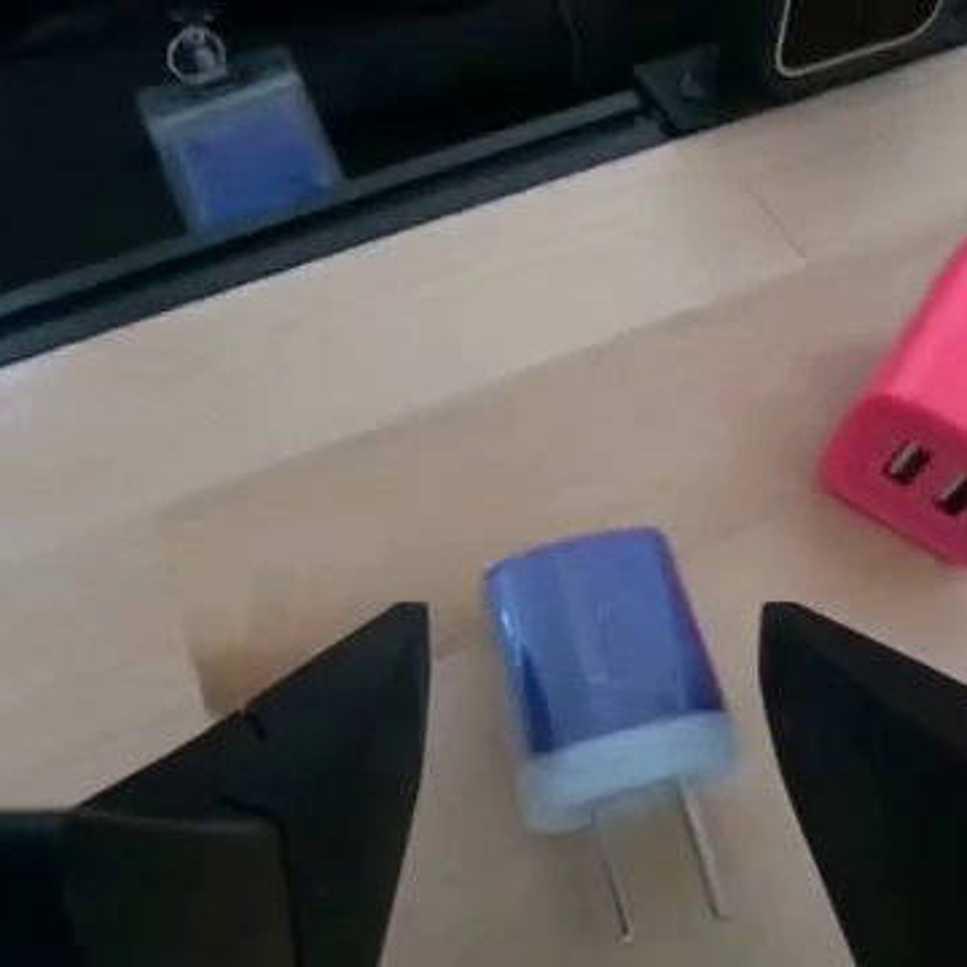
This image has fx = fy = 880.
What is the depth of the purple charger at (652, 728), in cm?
11.2
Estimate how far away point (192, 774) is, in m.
0.064
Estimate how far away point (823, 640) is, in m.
0.090
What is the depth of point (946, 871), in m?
0.067
